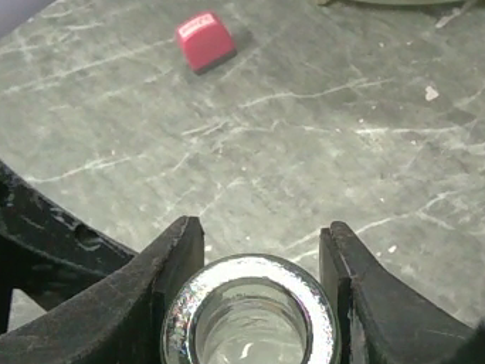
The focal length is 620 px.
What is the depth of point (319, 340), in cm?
10.3
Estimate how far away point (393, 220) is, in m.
0.474
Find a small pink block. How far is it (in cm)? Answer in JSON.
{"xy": [203, 37], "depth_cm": 51.6}
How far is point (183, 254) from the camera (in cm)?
12.3
